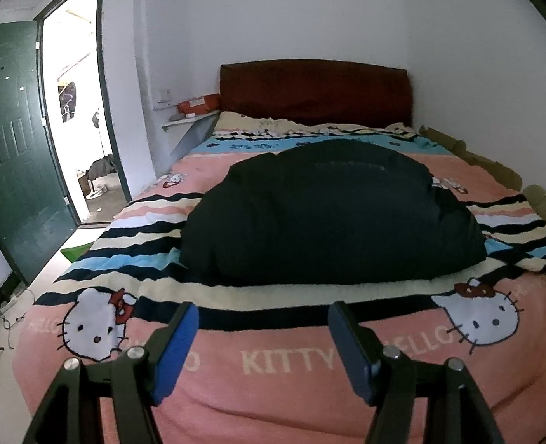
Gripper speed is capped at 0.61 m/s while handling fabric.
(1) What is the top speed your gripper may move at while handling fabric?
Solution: 0.61 m/s
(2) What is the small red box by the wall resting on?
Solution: A small wall shelf
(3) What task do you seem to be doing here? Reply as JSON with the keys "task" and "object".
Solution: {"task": "handling or folding a garment laid out on a bed", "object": "black garment"}
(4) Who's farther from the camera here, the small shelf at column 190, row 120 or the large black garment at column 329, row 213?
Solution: small shelf
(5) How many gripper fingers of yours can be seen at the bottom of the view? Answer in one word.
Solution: Two
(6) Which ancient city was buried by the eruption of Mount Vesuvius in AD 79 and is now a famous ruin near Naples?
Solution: Pompeii
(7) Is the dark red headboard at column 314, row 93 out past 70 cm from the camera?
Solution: Yes.
